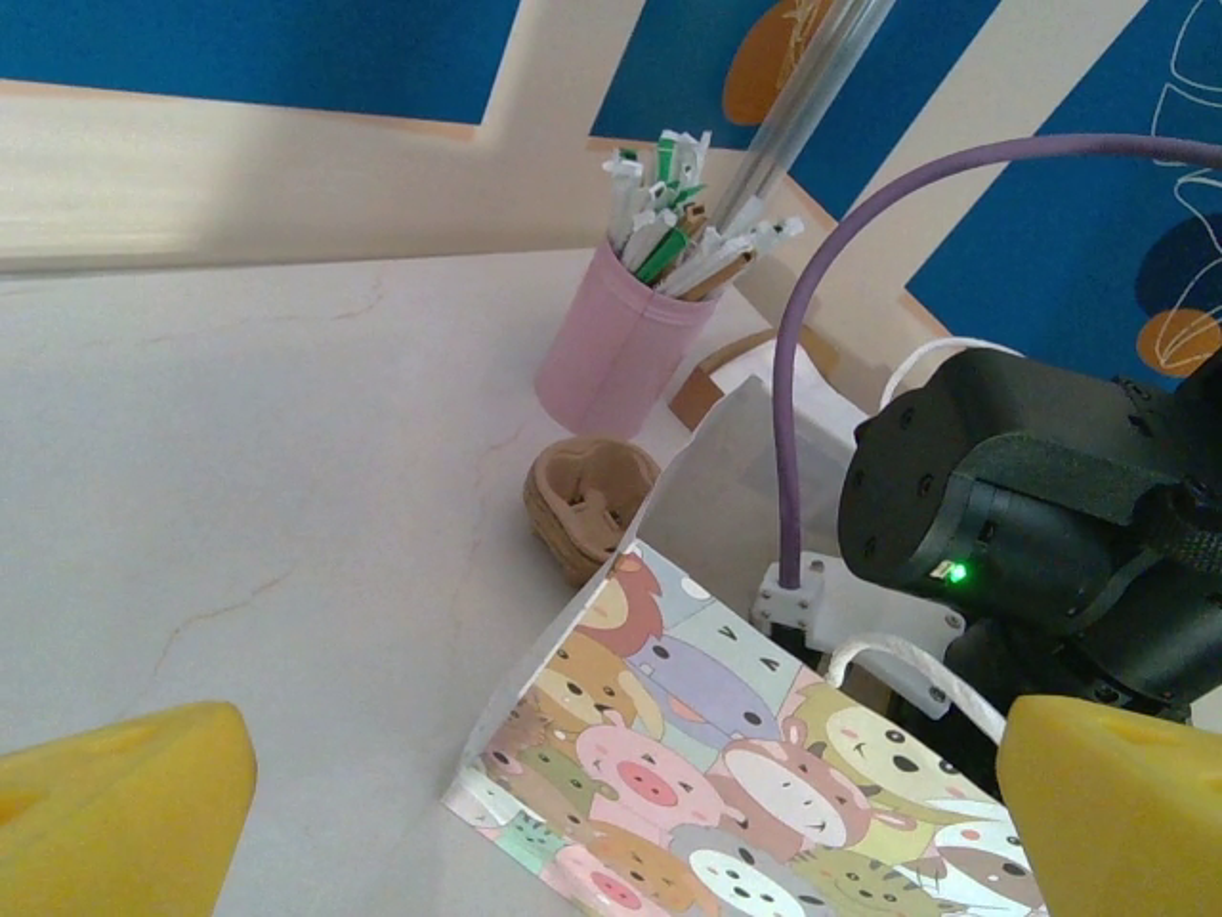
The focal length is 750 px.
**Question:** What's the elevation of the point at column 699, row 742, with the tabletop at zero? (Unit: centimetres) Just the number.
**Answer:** 20.5

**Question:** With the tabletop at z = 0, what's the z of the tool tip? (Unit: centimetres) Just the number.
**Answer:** 34.2

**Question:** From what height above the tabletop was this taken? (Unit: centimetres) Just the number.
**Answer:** 42.5

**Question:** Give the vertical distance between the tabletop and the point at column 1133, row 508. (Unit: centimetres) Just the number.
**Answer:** 34.6

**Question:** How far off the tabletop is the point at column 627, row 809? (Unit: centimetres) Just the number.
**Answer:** 13.5

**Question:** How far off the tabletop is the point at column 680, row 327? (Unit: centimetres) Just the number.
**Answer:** 13.2

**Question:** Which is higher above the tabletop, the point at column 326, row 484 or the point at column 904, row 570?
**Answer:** point at column 904, row 570

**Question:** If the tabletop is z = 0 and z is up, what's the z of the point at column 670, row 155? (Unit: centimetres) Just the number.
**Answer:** 21.0

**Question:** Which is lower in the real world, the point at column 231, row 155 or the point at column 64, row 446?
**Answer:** point at column 64, row 446

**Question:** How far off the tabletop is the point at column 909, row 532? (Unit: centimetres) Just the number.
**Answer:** 31.5

